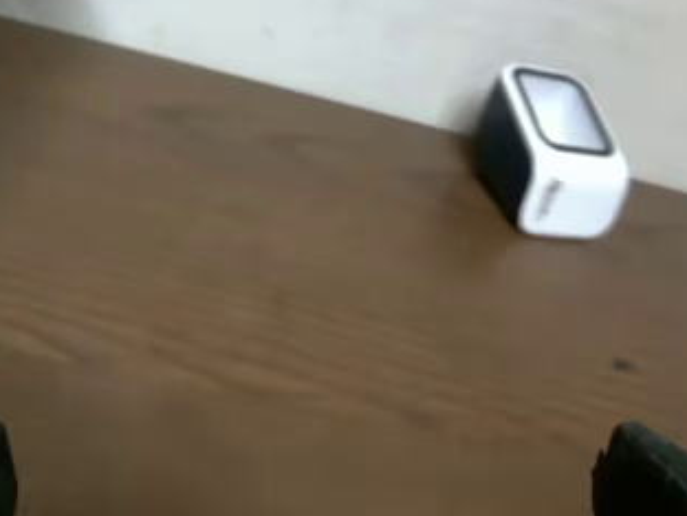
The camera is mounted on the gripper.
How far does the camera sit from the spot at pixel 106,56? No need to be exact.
Looks like 57 cm.
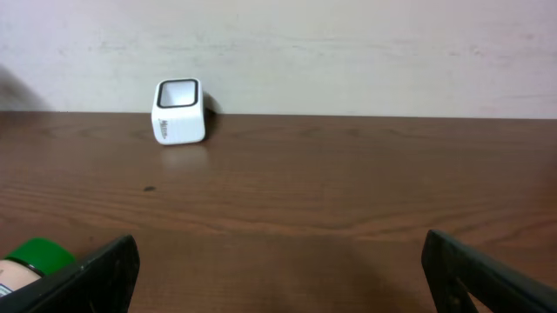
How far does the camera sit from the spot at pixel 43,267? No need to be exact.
Looks like 22 cm.
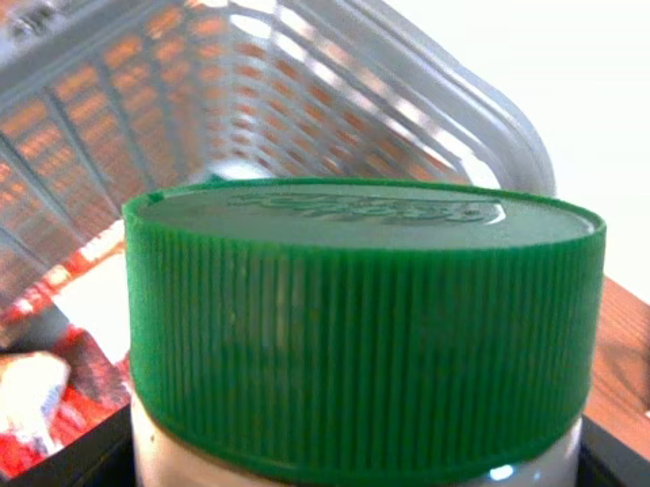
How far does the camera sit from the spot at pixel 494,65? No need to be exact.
Looks like 46 cm.
